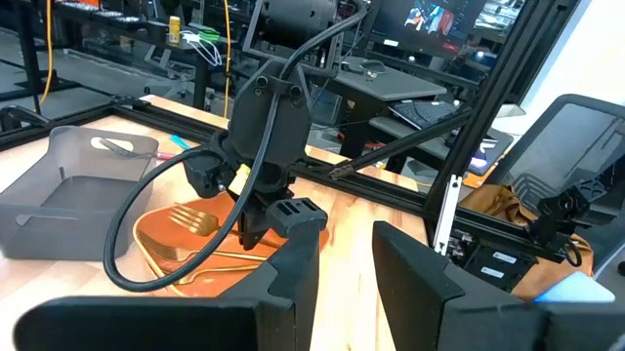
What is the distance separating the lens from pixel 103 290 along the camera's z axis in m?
0.342

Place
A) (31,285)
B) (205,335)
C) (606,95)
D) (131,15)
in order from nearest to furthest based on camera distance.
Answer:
(205,335) < (31,285) < (131,15) < (606,95)

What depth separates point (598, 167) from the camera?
99.4 cm

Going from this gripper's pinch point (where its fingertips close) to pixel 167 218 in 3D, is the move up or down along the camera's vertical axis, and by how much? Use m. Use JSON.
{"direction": "down", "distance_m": 0.028}

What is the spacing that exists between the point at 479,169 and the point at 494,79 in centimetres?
68.2

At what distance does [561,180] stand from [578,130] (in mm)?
183

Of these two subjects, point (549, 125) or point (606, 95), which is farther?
point (606, 95)

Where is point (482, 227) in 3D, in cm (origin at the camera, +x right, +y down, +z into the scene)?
(34.7, 10.2, 65.1)

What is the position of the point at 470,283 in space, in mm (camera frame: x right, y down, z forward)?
(31, 21, 64)

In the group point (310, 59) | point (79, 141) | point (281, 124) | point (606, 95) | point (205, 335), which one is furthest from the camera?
point (606, 95)

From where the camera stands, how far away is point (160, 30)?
189.7 cm

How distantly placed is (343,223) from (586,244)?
813 mm

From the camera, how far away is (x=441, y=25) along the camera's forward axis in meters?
1.040

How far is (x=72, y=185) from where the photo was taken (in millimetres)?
467

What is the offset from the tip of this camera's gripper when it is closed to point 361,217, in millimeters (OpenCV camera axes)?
(78, 55, 489)

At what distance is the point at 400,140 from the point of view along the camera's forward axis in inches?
23.56

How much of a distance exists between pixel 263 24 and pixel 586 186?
63.7 centimetres

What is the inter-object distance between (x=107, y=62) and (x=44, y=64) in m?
0.859

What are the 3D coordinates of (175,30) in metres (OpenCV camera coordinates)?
(-0.838, -0.885, 1.874)

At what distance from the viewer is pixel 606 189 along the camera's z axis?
1.809 ft

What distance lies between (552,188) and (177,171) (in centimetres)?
118.0

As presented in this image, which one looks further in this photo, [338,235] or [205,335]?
[338,235]

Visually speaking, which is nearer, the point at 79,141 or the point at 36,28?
the point at 79,141

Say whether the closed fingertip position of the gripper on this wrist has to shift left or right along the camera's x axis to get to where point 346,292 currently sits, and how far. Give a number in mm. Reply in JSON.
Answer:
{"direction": "right", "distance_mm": 31}

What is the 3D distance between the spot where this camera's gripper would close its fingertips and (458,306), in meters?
0.056

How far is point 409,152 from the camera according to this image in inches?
37.22

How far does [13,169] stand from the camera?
46.7 cm
